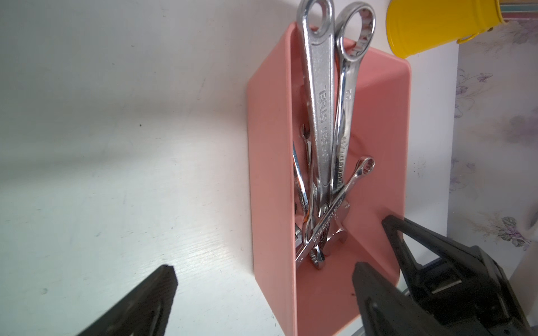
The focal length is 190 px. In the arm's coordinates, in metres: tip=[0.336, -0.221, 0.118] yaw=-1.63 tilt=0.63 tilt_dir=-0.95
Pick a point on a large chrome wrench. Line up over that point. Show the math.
Large chrome wrench: at (318, 41)
Going straight down, the gripper lands at: (213, 211)
Offset right in the image ≈ 0.058 m
Offset up in the image ≈ 0.130 m
Image right, in the arm's axes = (cos(yaw), sin(yaw)) = (cos(-1.63), sin(-1.63)) = (-0.059, -0.998)
Image up, in the arm's axes = (-sin(yaw), cos(yaw)) = (0.998, -0.059)
Move = offset right × image right + offset up × image up = 0.058 × (-0.059, -0.998) + 0.130 × (0.998, -0.059) = (0.126, -0.066) m
Target = tip + move = (0.336, -0.221) + (0.126, -0.066) = (0.462, -0.287) m
Distance to move = √(0.126² + (-0.066)²) = 0.142 m
Lined up before moving (within 0.02 m)? 0.142 ≥ 0.02, so no
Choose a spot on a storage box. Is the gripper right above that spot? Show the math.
Storage box: at (382, 119)
Going straight down, the gripper lands at: (213, 211)
Offset right in the image ≈ 0.185 m
Offset up in the image ≈ 0.089 m
Image right, in the arm's axes = (cos(yaw), sin(yaw)) = (cos(-1.63), sin(-1.63)) = (-0.059, -0.998)
Image up, in the arm's axes = (-sin(yaw), cos(yaw)) = (0.998, -0.059)
Move = offset right × image right + offset up × image up = 0.185 × (-0.059, -0.998) + 0.089 × (0.998, -0.059) = (0.078, -0.190) m
Target = tip + move = (0.336, -0.221) + (0.078, -0.190) = (0.414, -0.411) m
Distance to move = √(0.078² + (-0.190)²) = 0.205 m
Lined up (within 0.02 m)? 0.205 ≥ 0.02, so no
